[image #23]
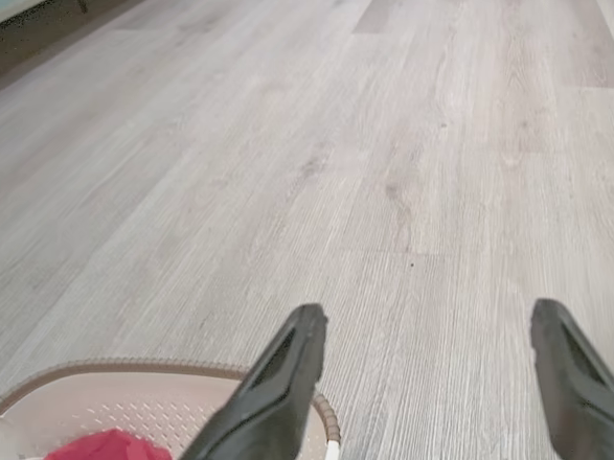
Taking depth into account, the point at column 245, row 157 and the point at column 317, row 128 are 16.7 cm apart.
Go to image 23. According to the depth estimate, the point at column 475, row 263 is 73.6 cm from the camera.
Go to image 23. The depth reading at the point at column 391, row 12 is 169.2 cm.
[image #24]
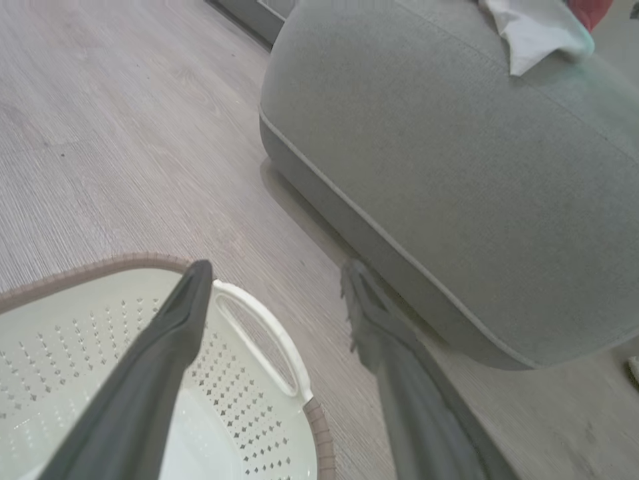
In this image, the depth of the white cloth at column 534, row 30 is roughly 32.8 cm.
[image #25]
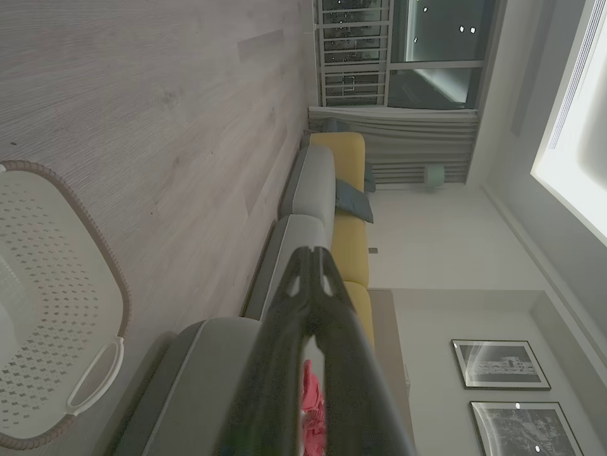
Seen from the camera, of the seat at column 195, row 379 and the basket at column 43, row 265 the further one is the seat.
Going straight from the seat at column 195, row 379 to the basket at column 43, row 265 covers 39.4 cm.
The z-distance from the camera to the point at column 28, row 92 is 48.8 cm.
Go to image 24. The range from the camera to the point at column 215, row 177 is 56.9 cm.
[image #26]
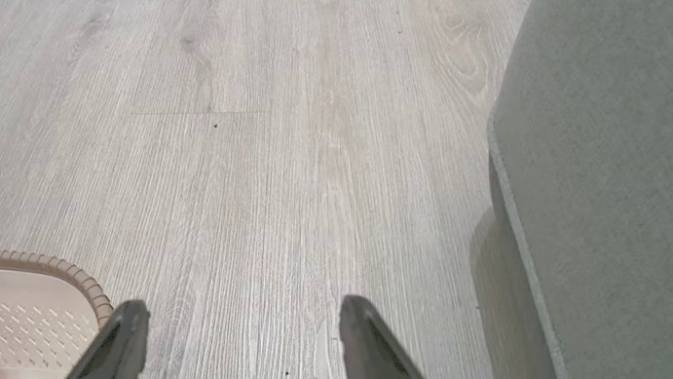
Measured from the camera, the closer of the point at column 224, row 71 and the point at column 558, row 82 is the point at column 558, row 82.
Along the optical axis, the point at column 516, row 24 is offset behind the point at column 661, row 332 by 54.7 cm.
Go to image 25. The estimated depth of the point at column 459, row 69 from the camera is 418.2 cm.
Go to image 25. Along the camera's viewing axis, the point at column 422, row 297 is 292.1 cm out.
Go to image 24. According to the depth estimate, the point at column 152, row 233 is 44.6 cm from the camera.
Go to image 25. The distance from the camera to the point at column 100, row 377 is 44.1 cm.
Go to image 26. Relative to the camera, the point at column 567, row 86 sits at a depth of 31.9 cm.
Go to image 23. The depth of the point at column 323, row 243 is 83.4 cm.
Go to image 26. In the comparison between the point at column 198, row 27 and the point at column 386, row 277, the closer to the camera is the point at column 386, row 277.
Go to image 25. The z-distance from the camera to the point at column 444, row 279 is 294.3 cm.
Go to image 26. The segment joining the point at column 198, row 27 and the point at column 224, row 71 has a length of 12.7 cm.
